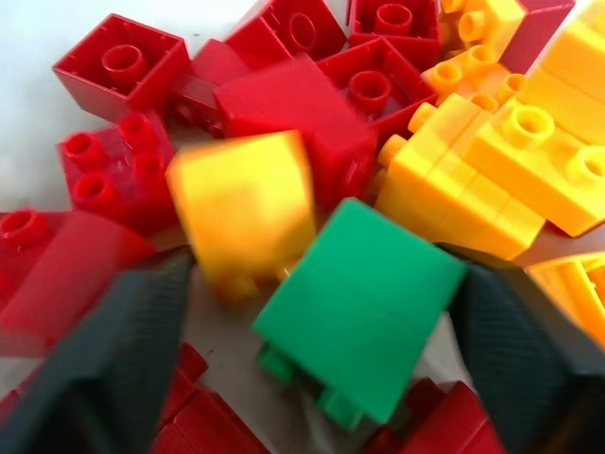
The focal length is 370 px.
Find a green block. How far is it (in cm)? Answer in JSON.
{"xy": [363, 317], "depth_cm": 8.0}
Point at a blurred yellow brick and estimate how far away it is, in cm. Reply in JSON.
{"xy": [245, 212], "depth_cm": 8.9}
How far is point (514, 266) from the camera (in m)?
0.077
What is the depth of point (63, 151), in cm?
10.1
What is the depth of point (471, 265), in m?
0.082
